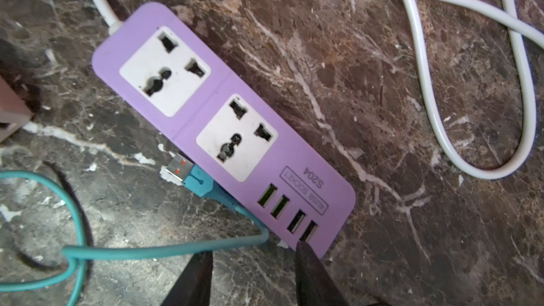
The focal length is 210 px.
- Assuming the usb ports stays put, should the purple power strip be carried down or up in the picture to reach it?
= down
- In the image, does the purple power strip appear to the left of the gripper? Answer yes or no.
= yes
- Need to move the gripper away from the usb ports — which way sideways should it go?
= left
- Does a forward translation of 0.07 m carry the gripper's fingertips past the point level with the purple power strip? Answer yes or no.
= yes
